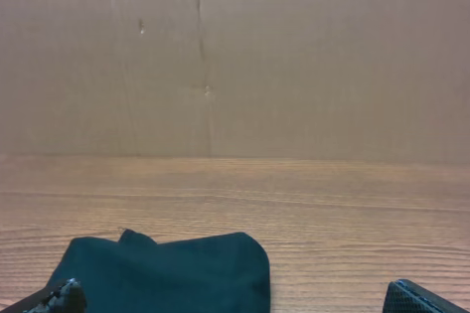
gripper tip distance to the black fabric at column 178, row 293 (inches) = 7.0
